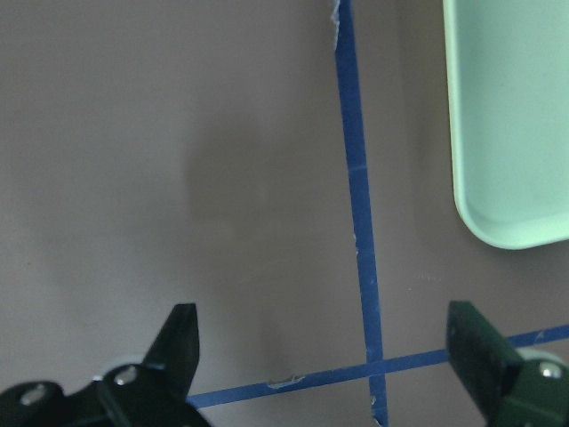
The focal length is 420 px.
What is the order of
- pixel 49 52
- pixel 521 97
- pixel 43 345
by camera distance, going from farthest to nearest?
pixel 43 345
pixel 521 97
pixel 49 52

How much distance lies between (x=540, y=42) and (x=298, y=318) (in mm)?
181

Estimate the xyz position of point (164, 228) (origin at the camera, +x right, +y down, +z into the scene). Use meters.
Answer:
(-0.063, 0.008, 0.205)

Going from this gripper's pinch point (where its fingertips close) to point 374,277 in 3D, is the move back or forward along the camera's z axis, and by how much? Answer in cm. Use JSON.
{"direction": "forward", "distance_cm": 6.5}

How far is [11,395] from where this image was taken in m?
0.092

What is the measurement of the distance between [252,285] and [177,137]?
8.4 cm

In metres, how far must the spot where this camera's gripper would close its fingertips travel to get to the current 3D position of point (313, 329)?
0.077

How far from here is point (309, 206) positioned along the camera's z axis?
208 millimetres

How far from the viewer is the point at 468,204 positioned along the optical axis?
21.2 cm

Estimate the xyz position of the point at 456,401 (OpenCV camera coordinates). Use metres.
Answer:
(0.102, 0.118, 0.257)

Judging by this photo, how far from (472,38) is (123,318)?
0.722 ft

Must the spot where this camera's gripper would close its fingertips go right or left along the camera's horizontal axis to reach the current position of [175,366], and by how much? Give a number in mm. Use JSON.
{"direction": "left", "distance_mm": 44}

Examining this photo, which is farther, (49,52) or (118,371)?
(49,52)

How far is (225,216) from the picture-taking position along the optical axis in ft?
0.677

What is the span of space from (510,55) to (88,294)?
237 millimetres

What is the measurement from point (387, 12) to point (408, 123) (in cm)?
5.0

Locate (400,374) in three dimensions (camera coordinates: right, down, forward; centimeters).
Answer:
(6.4, 9.7, 24.7)

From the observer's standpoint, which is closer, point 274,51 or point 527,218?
point 274,51

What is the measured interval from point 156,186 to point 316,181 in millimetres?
77

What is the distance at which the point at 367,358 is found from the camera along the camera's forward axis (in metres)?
0.241

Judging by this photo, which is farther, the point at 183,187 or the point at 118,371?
the point at 183,187

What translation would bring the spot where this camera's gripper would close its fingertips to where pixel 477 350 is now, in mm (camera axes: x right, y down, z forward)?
(42, 1, -40)

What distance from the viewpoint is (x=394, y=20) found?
184 millimetres

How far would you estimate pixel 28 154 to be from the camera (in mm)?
189

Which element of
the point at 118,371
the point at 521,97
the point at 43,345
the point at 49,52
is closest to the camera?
the point at 118,371

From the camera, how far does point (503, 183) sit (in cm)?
21.2

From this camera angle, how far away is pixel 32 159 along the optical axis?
0.189 meters
